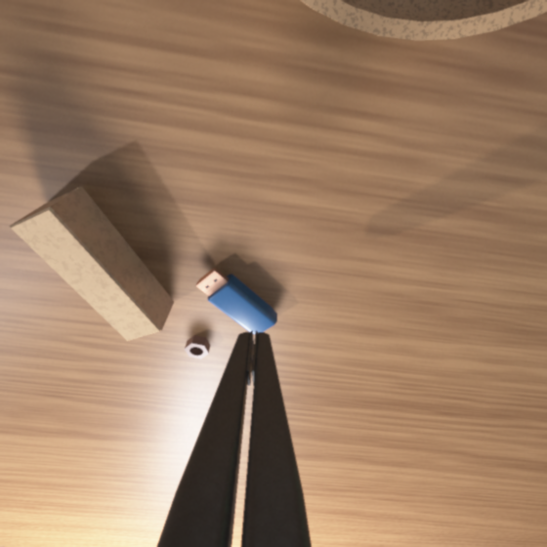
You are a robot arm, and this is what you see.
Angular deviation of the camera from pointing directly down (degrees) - 36 deg
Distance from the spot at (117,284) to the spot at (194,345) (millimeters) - 64 millimetres
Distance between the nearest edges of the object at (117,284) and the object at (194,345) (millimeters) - 28 millimetres
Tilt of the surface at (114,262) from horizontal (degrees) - 90 deg
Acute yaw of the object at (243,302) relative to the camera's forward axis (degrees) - 43 deg
